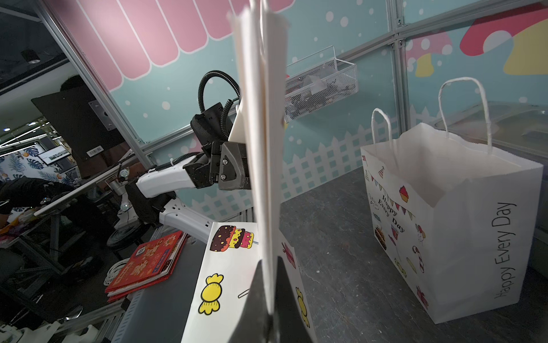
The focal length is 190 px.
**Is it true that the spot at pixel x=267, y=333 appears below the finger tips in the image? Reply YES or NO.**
YES.

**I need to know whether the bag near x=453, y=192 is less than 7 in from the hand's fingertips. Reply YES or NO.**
NO.

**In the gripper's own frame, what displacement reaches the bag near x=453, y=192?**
9.7 in to the right; 2.2 in down; 6.1 in forward.

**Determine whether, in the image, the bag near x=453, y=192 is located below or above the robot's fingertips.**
Above.

